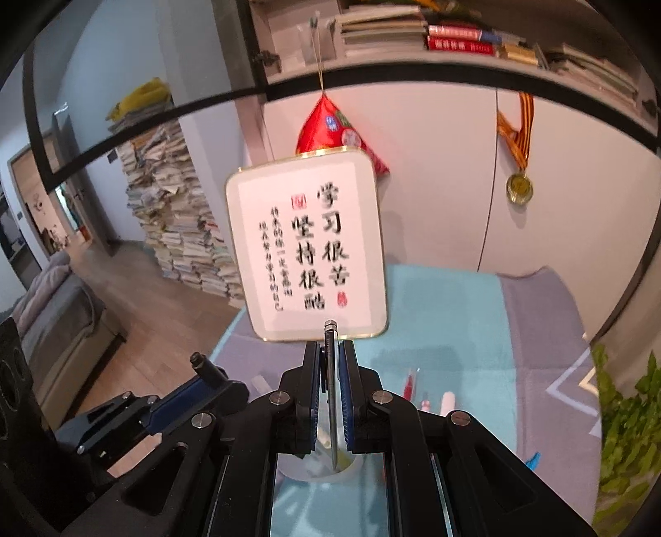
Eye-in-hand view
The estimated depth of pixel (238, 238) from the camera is 0.318 m.
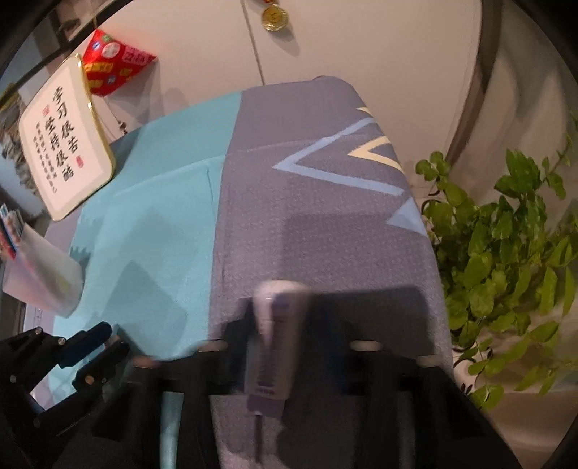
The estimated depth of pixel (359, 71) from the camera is 0.368 m.
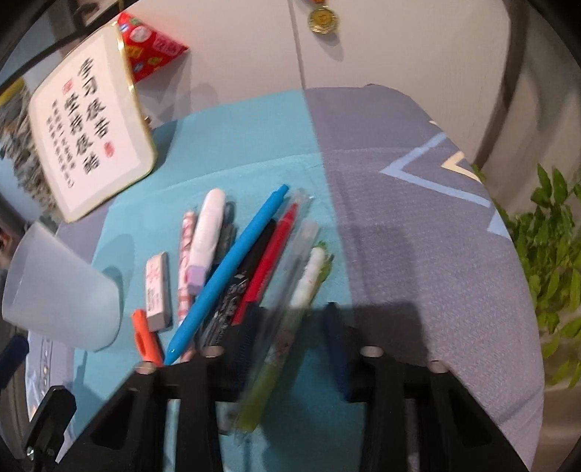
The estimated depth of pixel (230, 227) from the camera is 0.161 m.
